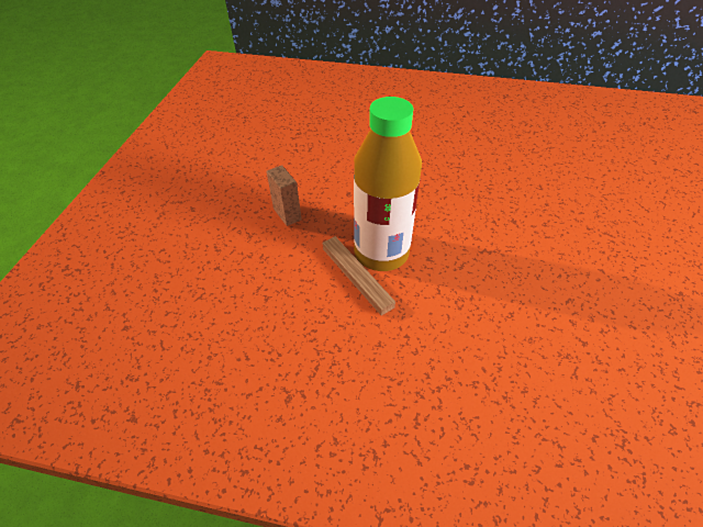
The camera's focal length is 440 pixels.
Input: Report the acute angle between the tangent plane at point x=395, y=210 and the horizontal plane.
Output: About 90°.
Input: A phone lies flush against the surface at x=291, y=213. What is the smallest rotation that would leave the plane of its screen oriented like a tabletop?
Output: About 90°.
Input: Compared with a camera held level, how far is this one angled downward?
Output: About 50°.
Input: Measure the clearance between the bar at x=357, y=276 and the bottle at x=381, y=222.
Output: About 0.005 metres.
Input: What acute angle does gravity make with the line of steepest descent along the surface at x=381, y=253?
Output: About 0°.
